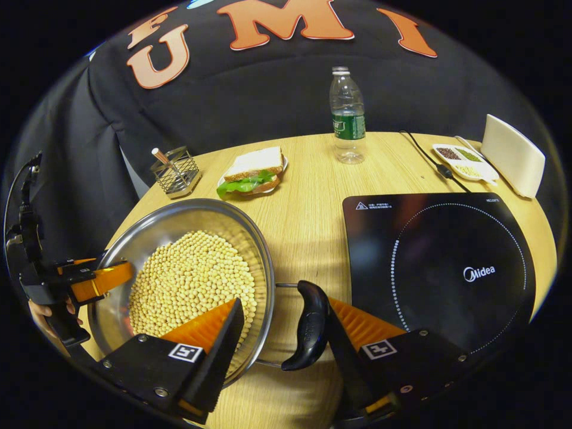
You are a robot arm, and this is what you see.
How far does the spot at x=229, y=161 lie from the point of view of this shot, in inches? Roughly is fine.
20 in
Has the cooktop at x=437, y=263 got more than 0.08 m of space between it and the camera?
yep
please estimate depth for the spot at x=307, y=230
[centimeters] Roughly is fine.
27 cm
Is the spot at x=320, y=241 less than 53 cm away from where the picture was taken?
yep
